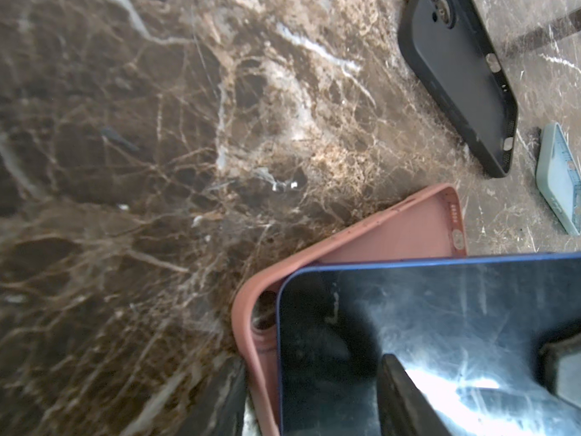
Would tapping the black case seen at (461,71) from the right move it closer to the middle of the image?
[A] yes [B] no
[A]

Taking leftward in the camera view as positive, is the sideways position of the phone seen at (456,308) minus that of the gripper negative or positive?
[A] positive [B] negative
[B]

